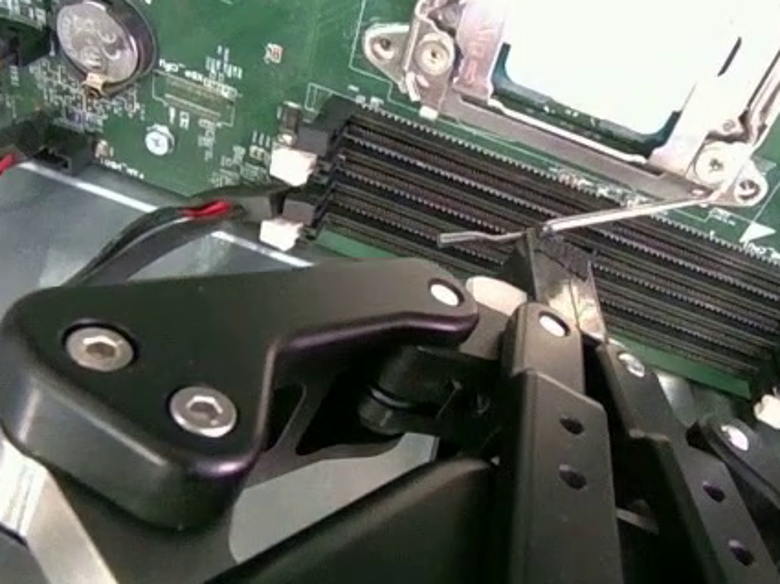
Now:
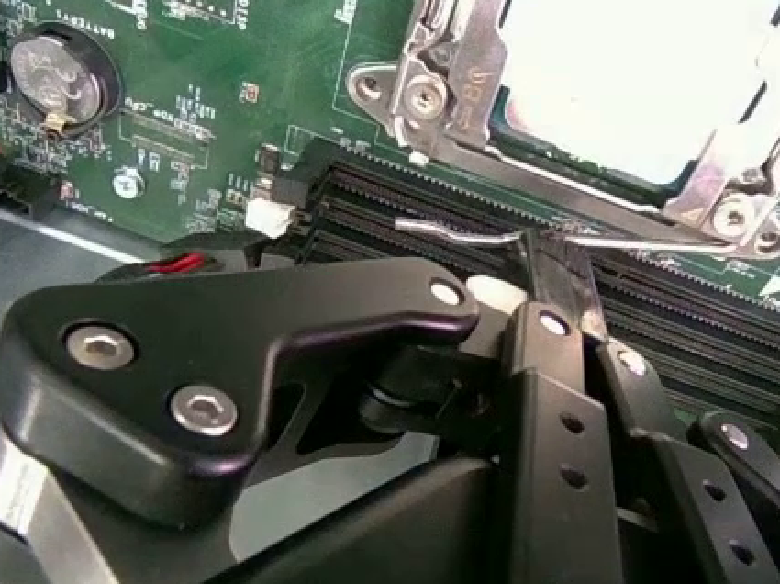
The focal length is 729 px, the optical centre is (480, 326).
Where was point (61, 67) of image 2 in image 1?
[102, 29]
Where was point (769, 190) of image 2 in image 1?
[746, 139]
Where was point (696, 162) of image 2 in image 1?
[679, 113]
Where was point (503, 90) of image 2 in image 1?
[505, 47]
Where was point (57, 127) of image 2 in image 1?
[97, 86]
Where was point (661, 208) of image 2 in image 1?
[649, 158]
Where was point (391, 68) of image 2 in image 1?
[404, 29]
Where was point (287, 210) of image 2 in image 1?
[308, 159]
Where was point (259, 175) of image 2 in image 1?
[281, 131]
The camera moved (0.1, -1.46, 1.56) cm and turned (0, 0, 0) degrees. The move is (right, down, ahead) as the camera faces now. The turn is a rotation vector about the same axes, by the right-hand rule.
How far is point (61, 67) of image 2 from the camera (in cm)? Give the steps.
In image 1: (102, 29)
Lens distortion: small
Corrected for the turn = (102, 29) rotated by (0, 0, 0) degrees = (102, 29)
Parallax in x = 102 - 61 = 41 px
Pixels from centre = 102 - 480 = -378 px
Depth = (focal length * move right - pixels from centre * move ahead) / parallax = (729 * 0.1 - (-378) * 1.56) / 41 = (72.9 - (-589.68)) / 41 = 662.58 / 41 = 16.2 cm
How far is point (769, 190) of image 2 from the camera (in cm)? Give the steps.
In image 1: (746, 139)
Lens distortion: small
Corrected for the turn = (746, 139) rotated by (0, 0, 0) degrees = (746, 139)
Parallax in y = 139 - 190 = -51 px
Pixels from centre = 139 - 326 = -187 px
Depth = (focal length * move down - pixels from centre * move ahead) / parallax = (729 * (-1.46) - (-187) * 1.56) / (-51) = (-1064.34 - (-291.72)) / (-51) = -772.62 / (-51) = 15.1 cm
